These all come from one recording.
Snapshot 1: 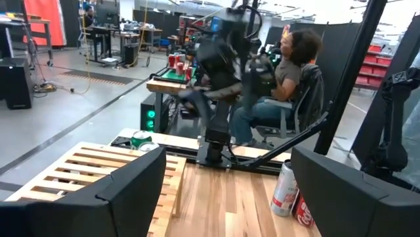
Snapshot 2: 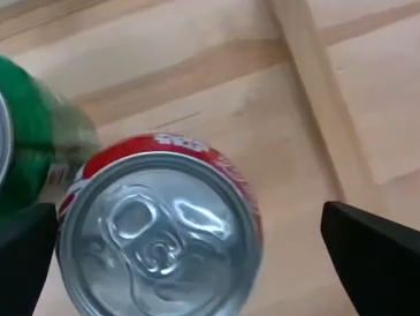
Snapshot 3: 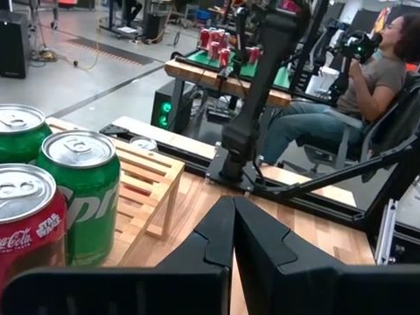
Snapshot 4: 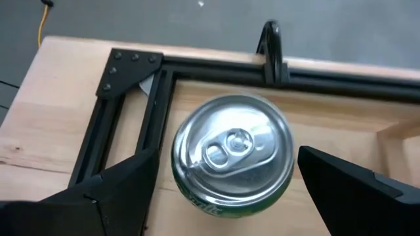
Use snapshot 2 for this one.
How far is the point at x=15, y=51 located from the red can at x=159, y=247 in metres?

0.17 metres

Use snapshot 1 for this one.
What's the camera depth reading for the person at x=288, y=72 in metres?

1.95 metres

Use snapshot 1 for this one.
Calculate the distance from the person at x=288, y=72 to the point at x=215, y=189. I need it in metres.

1.59 metres

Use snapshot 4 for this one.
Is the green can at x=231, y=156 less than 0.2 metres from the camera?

Yes

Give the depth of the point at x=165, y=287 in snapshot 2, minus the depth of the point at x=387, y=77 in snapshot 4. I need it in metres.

-0.12 metres

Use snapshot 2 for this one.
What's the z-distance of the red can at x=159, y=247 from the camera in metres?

0.10 metres

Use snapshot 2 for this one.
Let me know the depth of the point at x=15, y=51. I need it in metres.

0.21 metres

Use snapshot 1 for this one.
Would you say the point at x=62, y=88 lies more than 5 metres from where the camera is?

No

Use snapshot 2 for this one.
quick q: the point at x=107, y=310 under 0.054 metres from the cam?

No

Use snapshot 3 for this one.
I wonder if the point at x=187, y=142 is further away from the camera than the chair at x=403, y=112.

No

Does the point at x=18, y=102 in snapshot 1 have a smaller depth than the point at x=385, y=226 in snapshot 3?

No

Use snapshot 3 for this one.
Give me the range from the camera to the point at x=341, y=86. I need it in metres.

1.79 metres

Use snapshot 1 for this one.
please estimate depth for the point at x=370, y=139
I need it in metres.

2.56 metres

